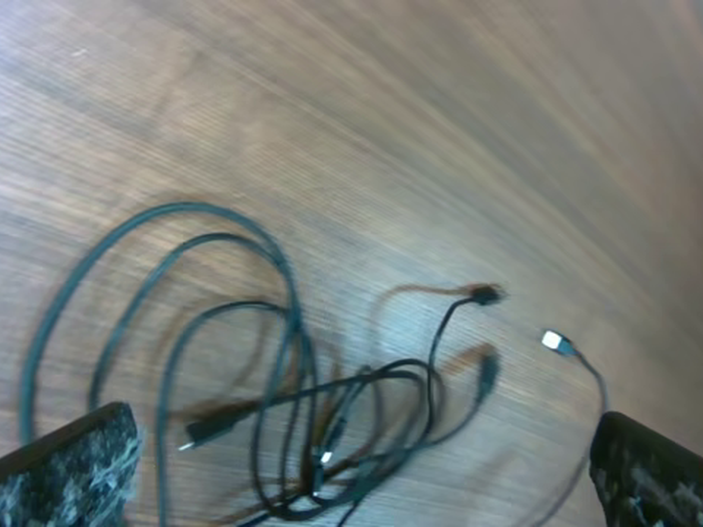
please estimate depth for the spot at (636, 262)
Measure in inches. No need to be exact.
17 in
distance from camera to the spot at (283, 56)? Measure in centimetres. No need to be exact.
24 cm
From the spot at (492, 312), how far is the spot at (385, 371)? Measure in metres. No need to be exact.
0.10 m
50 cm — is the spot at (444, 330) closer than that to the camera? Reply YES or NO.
YES
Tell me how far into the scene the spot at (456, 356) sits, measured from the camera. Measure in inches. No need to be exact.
13 in
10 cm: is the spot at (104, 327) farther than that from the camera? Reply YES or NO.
YES
